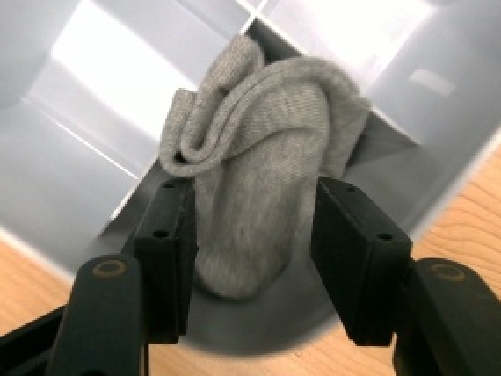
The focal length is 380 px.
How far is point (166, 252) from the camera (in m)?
0.071
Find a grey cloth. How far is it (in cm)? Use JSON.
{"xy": [259, 134], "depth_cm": 9.2}
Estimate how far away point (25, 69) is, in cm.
14.4
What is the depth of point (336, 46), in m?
0.154
